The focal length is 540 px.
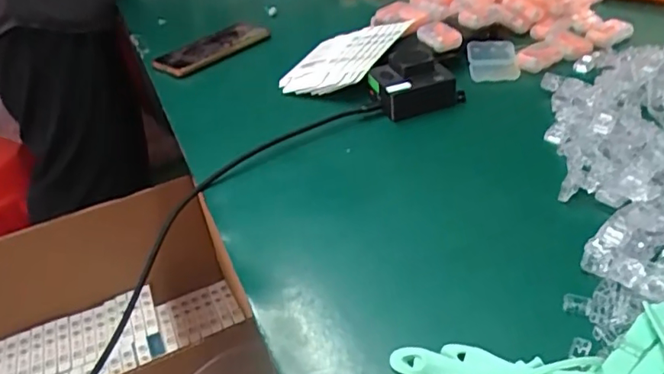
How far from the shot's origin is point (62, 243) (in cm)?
88.2

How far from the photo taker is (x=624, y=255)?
1.210 feet

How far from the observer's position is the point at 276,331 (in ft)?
1.24

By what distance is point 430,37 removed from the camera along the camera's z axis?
0.61 m

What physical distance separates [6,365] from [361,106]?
2.502 feet

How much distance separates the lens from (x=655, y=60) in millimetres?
558

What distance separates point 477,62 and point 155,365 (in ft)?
1.66

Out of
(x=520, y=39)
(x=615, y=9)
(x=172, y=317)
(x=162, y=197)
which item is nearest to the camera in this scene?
(x=520, y=39)

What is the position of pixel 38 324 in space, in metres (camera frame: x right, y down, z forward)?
(-0.507, 0.236, 0.961)

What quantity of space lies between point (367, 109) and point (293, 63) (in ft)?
0.50

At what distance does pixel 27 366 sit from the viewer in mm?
908

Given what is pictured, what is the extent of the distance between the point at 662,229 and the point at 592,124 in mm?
140

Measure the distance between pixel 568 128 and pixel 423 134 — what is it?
0.14m

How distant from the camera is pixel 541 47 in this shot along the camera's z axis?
24.14 inches

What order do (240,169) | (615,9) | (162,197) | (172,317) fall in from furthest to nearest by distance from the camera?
(172,317)
(162,197)
(615,9)
(240,169)

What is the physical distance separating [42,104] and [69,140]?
127 millimetres

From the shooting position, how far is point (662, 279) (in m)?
0.35

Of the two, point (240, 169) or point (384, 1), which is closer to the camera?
point (240, 169)

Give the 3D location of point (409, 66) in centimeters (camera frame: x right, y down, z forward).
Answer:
(8.0, -12.4, 55.8)

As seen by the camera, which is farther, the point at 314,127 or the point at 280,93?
the point at 280,93

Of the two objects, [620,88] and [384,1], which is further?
[384,1]

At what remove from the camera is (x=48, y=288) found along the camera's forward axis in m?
0.93

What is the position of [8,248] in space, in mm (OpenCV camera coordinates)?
(-509, 96, 873)
